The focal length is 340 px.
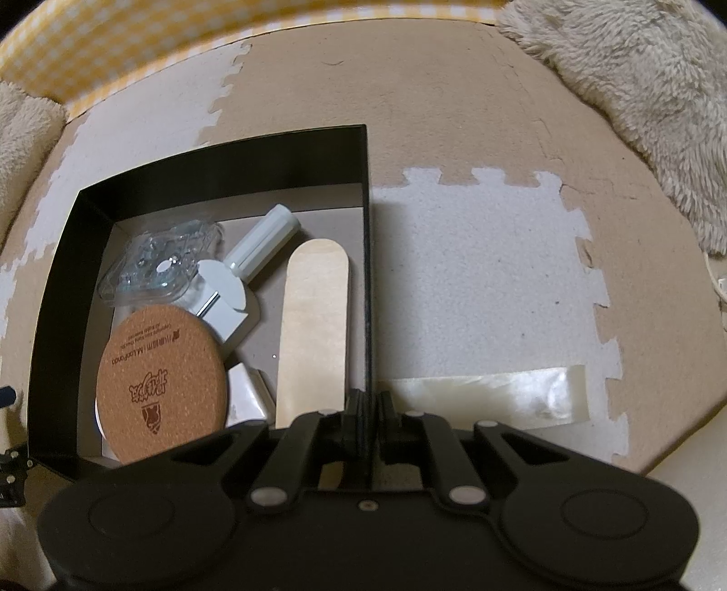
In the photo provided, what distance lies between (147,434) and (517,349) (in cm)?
20.5

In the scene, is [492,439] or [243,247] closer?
[492,439]

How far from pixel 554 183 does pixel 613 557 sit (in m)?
0.238

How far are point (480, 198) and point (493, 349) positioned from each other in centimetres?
9.9

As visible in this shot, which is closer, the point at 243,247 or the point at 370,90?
the point at 243,247

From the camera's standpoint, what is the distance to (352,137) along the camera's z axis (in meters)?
0.148

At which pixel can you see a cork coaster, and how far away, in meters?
[161,379], 0.148 meters

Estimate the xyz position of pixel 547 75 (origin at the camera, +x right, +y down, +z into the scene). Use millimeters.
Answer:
(183, -249, 250)

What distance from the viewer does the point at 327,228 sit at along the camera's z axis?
0.654ft

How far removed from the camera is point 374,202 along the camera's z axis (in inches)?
8.14

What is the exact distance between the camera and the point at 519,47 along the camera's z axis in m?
0.269

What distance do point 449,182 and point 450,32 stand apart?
9.82 inches

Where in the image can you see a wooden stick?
(314, 328)

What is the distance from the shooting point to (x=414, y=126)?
228 mm

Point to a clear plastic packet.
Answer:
(154, 268)

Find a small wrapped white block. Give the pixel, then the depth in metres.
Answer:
(247, 393), 0.152 metres

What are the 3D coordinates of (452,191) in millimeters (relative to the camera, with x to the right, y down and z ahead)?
(53, -81, 206)

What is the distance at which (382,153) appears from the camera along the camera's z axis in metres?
0.220

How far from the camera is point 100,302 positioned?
0.182m

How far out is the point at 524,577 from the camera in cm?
3.5

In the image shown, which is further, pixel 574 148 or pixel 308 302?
pixel 574 148
